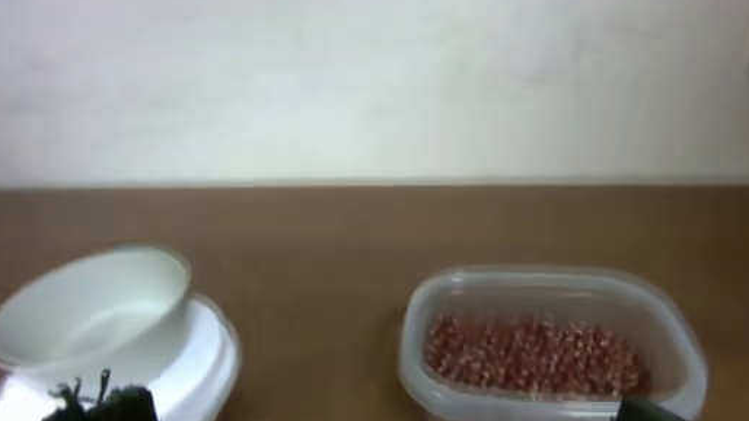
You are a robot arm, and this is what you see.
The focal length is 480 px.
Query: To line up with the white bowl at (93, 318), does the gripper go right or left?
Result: left
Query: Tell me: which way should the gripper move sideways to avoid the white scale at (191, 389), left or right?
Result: right
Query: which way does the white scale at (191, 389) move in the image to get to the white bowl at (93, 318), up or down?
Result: up
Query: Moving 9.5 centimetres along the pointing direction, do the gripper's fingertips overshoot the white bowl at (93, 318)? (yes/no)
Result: no
